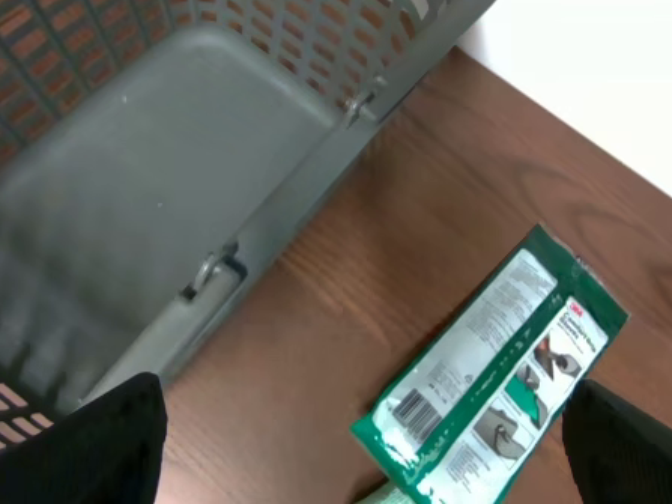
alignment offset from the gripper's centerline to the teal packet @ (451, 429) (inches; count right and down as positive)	(3, 11)
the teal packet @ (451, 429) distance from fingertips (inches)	14
